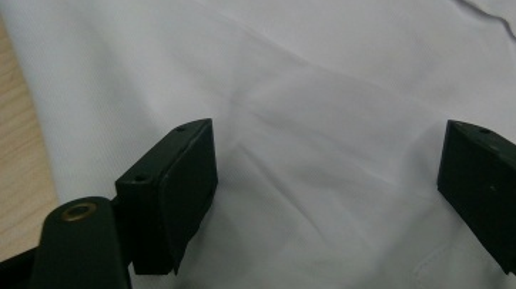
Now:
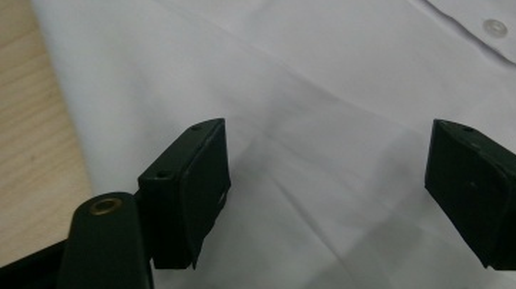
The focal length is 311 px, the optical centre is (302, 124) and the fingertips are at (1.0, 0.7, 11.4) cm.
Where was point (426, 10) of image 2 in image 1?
out of view
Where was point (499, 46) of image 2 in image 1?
[476, 0]
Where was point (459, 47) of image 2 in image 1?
[434, 4]
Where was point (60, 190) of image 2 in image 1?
[21, 170]
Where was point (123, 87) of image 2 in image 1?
[89, 65]
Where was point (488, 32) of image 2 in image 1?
out of view
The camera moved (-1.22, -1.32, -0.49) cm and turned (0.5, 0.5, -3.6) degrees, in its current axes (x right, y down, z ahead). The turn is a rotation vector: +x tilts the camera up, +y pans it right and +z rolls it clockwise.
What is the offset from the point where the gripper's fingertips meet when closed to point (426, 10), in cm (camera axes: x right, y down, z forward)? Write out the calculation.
Match in image 1: out of view, so can't triangulate
Depth by eye ≈ 15.5 cm
Right of the camera = (x - centre x) · depth / focal length = (426 - 302) · 15.5 / 311 = 6.2 cm
Down from the camera = (y - centre y) · depth / focal length = (10 - 124) · 15.5 / 311 = -5.7 cm
Offset = (right, down, depth) - fingertips = (6.2, -5.7, 15.5) - (1.0, 0.7, 11.4) = (5.2, -6.4, 4.1) cm
Between the fingers? no
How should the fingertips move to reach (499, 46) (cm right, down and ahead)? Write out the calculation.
Match in image 1: (476, 0)
Lens distortion: small
Corrected for the turn = (476, 0) rotated by (-0.5, -0.5, 3.6) degrees = (479, 15)
Shift in y = 15 - 46 = -31 px
Pixels from centre = 15 - 124 = -109 px
Depth = (focal length · move down - pixels from centre · move ahead) / shift = (311 · (-1.32) - (-109) · (-0.49)) / (-31) = (-410.52 - 53.41) / (-31) = -463.93 / (-31) = 15.0 cm
Right of the camera = (x - centre x) · depth / focal length = (499 - 302) · 15.0 / 311 = 9.5 cm
Down from the camera = (y - centre y) · depth / focal length = (46 - 124) · 15.0 / 311 = -3.8 cm
Offset = (right, down, depth) - fingertips = (9.5, -3.8, 15.0) - (1.0, 0.7, 11.4) = (8.5, -4.5, 3.6) cm
Between the fingers? no
